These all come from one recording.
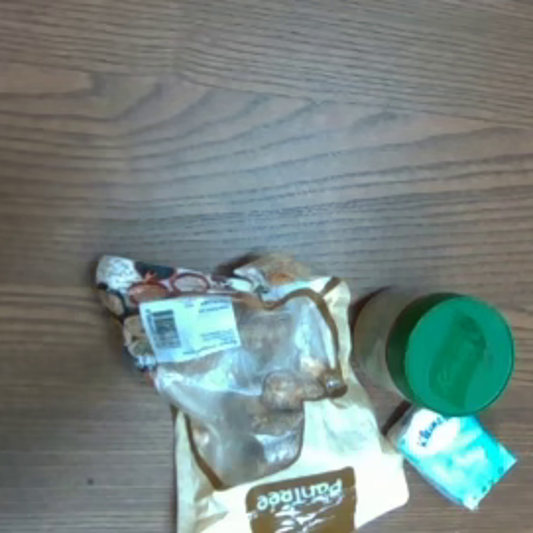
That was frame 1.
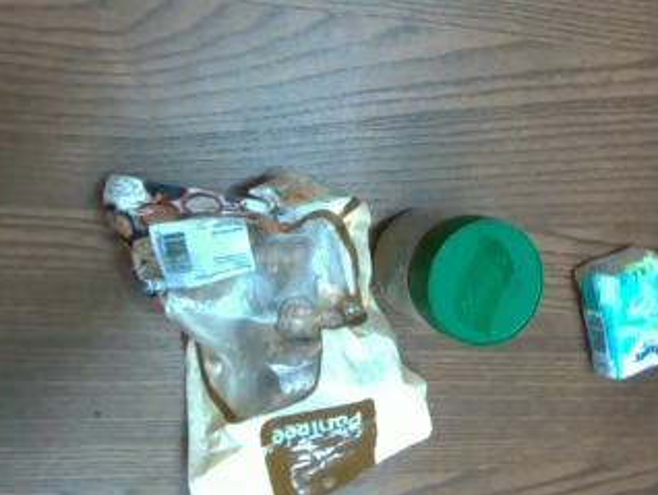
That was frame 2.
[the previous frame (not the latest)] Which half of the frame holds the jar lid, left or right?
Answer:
Right
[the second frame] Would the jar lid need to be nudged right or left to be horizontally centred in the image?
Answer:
Left
